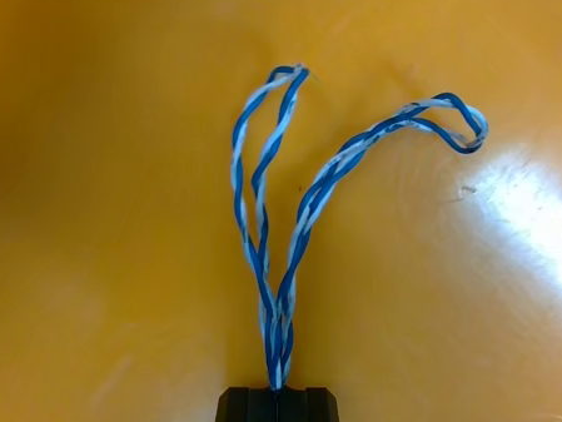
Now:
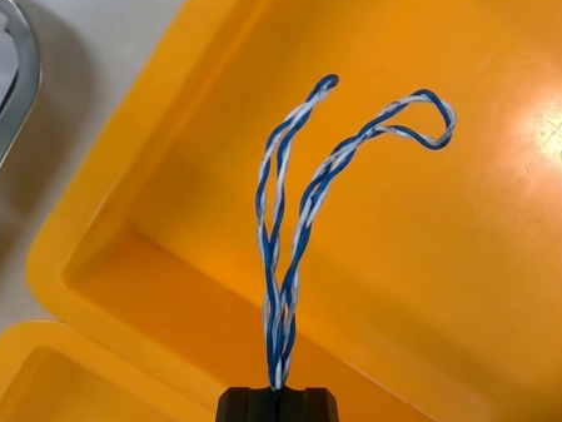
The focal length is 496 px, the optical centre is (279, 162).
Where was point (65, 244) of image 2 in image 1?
out of view
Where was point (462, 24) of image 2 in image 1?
[511, 106]
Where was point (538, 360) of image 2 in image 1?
out of view
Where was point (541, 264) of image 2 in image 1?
out of view
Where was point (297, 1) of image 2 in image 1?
out of view
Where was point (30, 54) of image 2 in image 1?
out of view
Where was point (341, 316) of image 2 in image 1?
out of view
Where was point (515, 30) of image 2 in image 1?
out of view
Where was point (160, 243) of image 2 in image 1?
out of view
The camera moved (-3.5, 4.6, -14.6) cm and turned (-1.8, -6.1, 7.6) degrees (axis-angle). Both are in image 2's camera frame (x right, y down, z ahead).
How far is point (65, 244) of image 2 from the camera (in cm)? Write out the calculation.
Same point in image 1: out of view, so can't triangulate
Depth ≈ 20.1 cm
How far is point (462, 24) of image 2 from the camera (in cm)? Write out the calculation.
Same point in image 1: (511, 106)
Lens distortion: small
With the camera's turn undone = (511, 106) rotated by (1.8, 6.1, -7.6) degrees = (569, 51)
Shift in x = 569 - 462 = 107 px
Pixels from centre = 569 - 279 = 290 px
Depth = (focal length · move right - pixels from centre · move ahead) / shift = (496 · (-3.5) - 290 · (-14.6)) / 107 = (-1736 - (-4234)) / 107 = 2498 / 107 = 23.3 cm
